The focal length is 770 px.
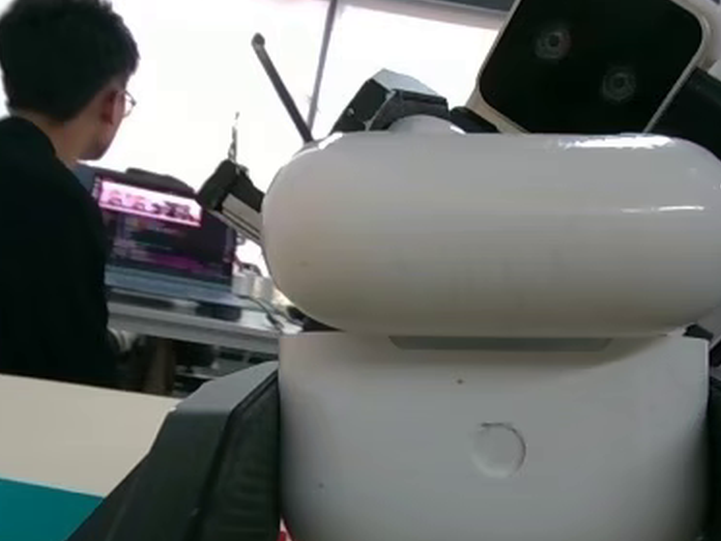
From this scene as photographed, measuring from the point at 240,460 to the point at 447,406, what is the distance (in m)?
0.024

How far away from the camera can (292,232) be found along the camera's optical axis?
0.082 metres

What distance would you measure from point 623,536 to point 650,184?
0.039 metres

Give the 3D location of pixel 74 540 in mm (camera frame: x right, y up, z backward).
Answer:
(-25, -23, -67)

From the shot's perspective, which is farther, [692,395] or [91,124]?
[91,124]

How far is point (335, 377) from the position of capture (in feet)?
0.287

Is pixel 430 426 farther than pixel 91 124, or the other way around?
pixel 91 124

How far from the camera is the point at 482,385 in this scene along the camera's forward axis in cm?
8.5

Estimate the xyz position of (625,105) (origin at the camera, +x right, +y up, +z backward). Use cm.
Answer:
(6.3, 3.9, -18.1)

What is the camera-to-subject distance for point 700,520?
83mm

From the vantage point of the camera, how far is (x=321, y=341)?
0.090 meters

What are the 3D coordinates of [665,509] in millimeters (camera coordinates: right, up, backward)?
(34, -27, -82)

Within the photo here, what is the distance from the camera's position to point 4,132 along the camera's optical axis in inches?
41.12

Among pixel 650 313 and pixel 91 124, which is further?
pixel 91 124

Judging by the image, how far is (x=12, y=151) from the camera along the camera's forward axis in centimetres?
103.1

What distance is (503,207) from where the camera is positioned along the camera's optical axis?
78mm

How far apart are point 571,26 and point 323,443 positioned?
133mm

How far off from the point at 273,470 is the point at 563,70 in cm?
13.2

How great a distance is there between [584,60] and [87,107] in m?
0.973

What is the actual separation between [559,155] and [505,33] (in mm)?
121

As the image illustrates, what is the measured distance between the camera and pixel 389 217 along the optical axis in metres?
0.079
